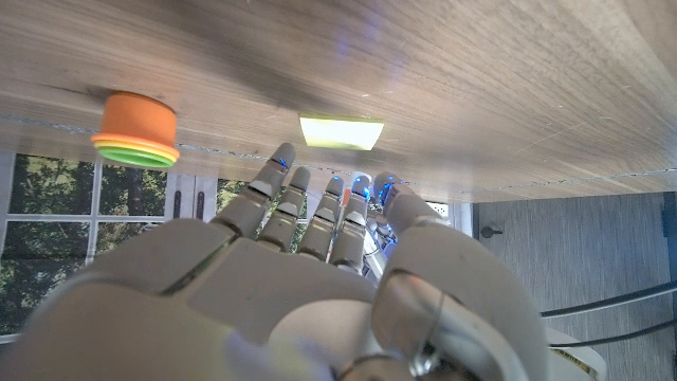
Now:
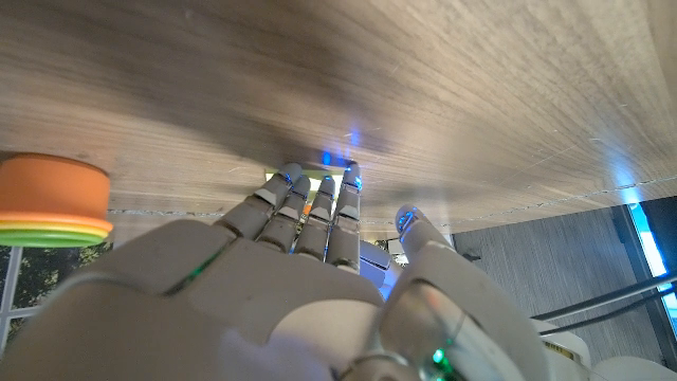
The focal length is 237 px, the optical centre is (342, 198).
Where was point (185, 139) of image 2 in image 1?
[235, 89]
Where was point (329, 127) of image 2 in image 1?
[349, 88]
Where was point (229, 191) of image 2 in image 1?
[264, 135]
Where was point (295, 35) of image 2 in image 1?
[323, 16]
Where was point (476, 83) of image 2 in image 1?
[475, 58]
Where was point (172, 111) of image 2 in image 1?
[229, 67]
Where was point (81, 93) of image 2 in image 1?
[169, 50]
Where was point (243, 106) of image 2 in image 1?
[282, 66]
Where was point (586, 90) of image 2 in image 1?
[583, 70]
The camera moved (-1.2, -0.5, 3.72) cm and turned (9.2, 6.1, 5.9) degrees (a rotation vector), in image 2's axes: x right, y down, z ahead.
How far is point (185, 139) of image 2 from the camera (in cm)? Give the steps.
Same point in image 1: (235, 89)
Lens distortion: small, but non-square pixels can throw off triangulation
Depth by eye ≈ 14.2 cm
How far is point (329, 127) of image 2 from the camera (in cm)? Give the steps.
Same point in image 1: (349, 88)
Lens distortion: small, but non-square pixels can throw off triangulation
Depth by eye ≈ 14.2 cm
